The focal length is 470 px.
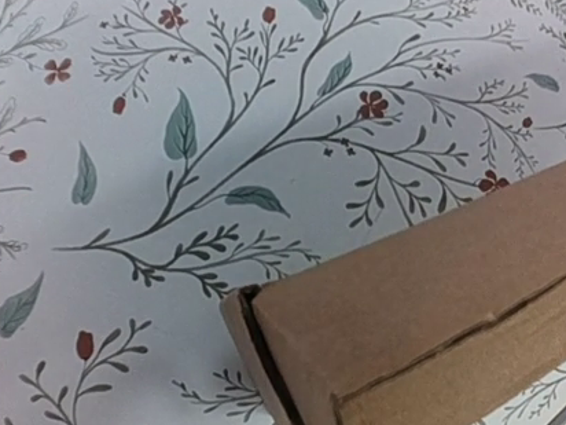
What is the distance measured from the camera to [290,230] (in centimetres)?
19.5

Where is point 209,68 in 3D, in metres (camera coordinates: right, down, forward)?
(-0.034, -0.065, 0.203)

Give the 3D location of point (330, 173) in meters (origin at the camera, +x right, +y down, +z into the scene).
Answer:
(0.021, -0.017, 0.203)

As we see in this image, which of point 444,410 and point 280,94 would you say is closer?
point 444,410

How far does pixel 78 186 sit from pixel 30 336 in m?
0.064

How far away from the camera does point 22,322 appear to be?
168mm

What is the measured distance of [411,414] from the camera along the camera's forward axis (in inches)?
3.80

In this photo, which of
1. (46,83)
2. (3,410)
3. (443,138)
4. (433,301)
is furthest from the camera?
(443,138)

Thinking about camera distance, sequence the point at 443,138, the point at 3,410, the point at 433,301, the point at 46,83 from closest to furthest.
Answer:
the point at 433,301, the point at 3,410, the point at 46,83, the point at 443,138

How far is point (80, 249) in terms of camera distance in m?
0.178

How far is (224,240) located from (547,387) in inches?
6.93

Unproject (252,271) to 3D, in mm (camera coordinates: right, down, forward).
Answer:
(-13, 24, 189)

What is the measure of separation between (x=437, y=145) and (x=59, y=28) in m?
0.190

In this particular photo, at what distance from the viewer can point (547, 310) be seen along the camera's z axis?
10.3 centimetres

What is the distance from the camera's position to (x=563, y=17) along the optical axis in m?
0.257

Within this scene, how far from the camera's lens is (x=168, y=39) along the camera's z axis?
0.666 feet

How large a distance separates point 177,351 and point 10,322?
0.236ft

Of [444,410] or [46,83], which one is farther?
[46,83]

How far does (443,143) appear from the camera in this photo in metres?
0.216

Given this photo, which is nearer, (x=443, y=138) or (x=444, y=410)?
(x=444, y=410)

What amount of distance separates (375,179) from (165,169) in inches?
3.60

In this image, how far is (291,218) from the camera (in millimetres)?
196
